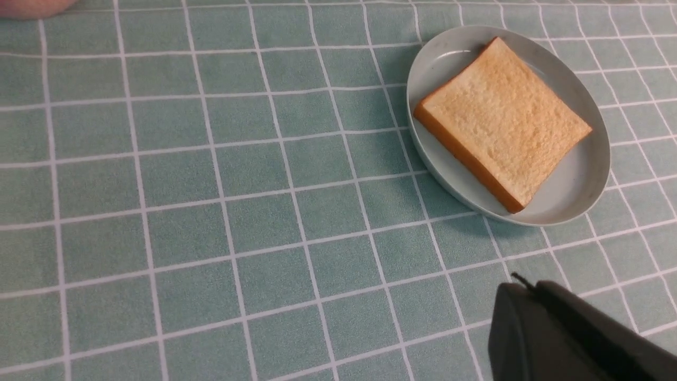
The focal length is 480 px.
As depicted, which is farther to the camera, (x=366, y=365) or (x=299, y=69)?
(x=299, y=69)

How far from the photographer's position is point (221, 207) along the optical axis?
307 mm

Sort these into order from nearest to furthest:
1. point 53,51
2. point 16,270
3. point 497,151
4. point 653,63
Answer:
point 16,270 < point 53,51 < point 497,151 < point 653,63

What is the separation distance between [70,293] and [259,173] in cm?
13.1

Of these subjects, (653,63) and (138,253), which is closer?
(138,253)

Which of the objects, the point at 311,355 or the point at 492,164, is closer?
the point at 311,355

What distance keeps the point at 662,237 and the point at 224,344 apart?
0.370 metres

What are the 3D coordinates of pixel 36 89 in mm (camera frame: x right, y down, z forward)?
(-191, -67, 300)

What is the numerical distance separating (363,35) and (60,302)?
0.946 ft

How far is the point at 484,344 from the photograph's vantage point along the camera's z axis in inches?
12.76

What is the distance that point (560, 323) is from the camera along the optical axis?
0.096 meters

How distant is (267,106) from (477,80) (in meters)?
0.166

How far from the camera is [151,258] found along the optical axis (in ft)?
0.930

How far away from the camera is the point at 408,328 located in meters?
0.313

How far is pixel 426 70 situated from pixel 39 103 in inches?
10.85

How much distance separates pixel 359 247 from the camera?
324mm

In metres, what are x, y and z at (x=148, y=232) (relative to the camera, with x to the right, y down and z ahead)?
(-0.116, 0.021, 0.288)

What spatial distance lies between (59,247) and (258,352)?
12.8 cm

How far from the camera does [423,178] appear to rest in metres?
0.360

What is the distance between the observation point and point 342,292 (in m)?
0.309

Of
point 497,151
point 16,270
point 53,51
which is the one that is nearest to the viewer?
point 16,270

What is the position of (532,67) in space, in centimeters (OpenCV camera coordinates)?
(16.8, -11.3, 42.3)

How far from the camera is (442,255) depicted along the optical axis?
340 mm
